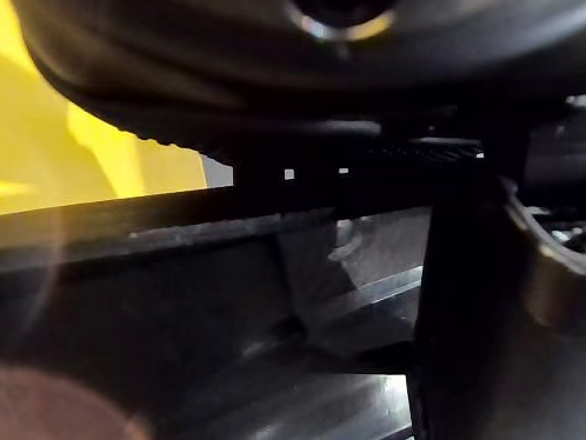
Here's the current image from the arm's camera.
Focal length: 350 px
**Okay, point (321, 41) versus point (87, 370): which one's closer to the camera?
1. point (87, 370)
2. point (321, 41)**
2

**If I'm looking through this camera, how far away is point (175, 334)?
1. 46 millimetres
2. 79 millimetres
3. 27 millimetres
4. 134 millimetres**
2

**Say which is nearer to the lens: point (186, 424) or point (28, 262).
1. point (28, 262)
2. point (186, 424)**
1

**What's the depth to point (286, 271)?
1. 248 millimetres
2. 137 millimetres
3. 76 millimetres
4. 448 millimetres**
3

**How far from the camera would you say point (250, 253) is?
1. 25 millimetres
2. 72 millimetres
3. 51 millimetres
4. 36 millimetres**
2

